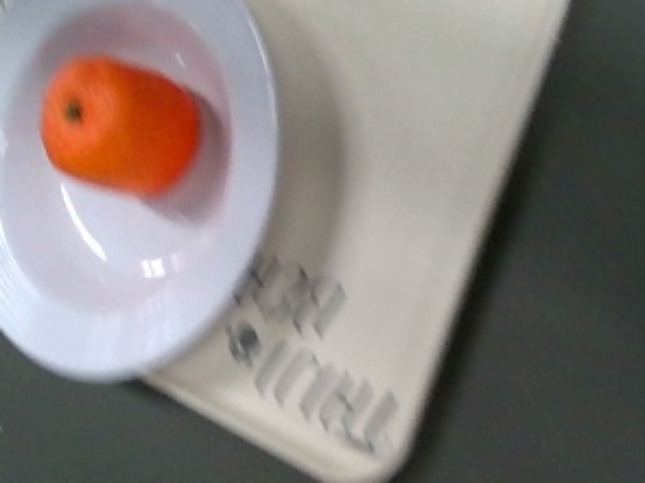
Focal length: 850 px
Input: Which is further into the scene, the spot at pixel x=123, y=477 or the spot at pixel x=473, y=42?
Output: spot at pixel x=123, y=477
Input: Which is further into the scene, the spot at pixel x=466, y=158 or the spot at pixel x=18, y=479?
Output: spot at pixel x=18, y=479
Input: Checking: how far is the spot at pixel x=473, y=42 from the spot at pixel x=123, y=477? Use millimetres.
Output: 298
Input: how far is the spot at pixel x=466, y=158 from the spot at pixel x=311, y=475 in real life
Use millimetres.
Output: 170
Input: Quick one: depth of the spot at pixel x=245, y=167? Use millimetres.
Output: 418
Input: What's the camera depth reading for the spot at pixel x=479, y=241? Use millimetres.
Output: 372
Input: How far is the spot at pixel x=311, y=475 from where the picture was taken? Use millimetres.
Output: 412
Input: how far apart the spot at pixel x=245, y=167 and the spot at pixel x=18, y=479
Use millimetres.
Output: 253
